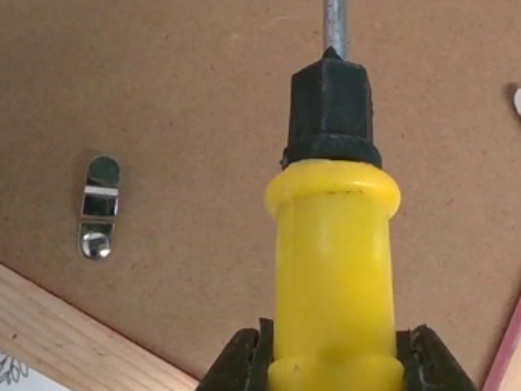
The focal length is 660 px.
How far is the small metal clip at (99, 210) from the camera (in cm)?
15.1
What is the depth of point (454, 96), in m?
0.203
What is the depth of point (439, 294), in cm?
18.8
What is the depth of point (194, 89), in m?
0.169
